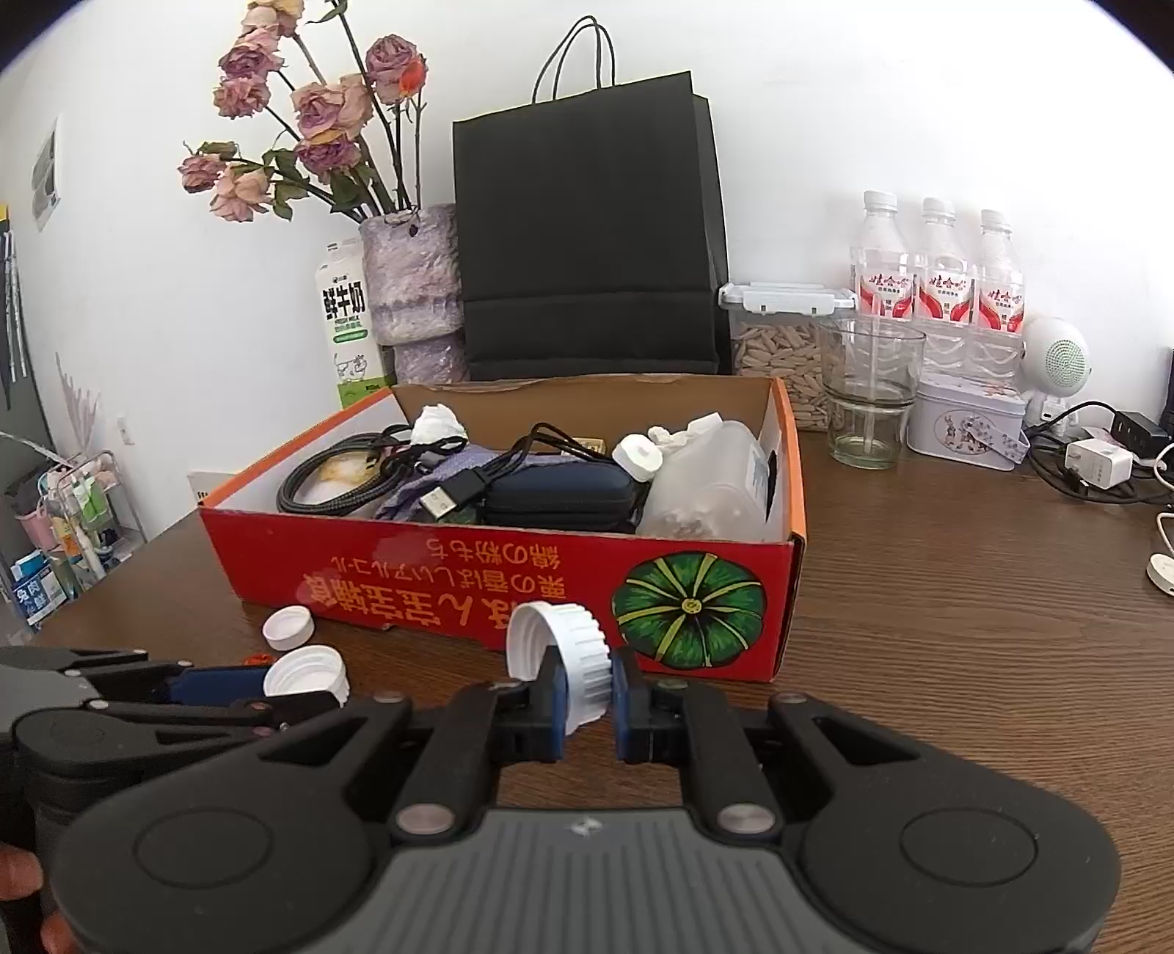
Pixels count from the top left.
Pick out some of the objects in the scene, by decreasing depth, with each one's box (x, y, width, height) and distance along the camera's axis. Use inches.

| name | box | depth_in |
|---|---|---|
| flower vase | [360, 204, 108, 179] | 19.9 |
| black paper bag | [453, 73, 276, 307] | 17.0 |
| clear plastic food container | [719, 283, 137, 148] | 16.7 |
| translucent plastic bottle | [850, 191, 64, 128] | 15.9 |
| translucent plastic bottle | [914, 197, 60, 178] | 15.6 |
| translucent plastic bottle | [965, 209, 59, 174] | 15.5 |
| clear drinking glass | [818, 315, 108, 154] | 13.6 |
| black coiled cable | [277, 425, 191, 92] | 11.6 |
| translucent plastic bottle | [637, 421, 132, 121] | 10.2 |
| red cardboard box | [200, 375, 606, 306] | 7.8 |

